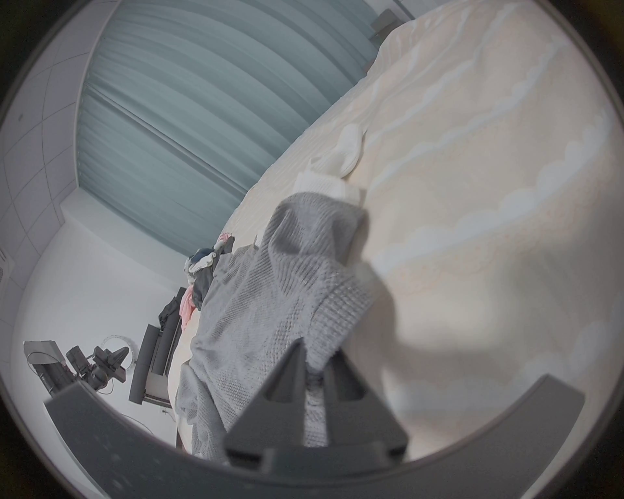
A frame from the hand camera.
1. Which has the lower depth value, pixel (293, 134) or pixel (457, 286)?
Pixel (457, 286).
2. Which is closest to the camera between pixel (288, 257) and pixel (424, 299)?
Pixel (424, 299).
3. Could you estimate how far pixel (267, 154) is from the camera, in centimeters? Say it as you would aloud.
One hundred twenty-four centimetres.
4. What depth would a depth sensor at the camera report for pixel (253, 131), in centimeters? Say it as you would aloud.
One hundred nine centimetres.
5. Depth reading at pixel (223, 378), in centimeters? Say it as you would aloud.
Fourteen centimetres.
